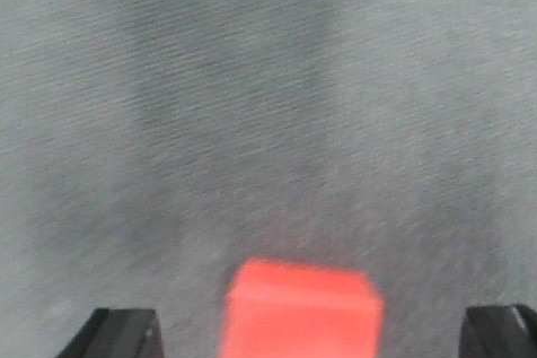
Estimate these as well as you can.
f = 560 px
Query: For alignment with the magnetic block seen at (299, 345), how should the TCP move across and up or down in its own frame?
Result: left by 0.1 cm; down by 1.0 cm
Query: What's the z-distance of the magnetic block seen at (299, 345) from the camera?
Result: 13.1 cm
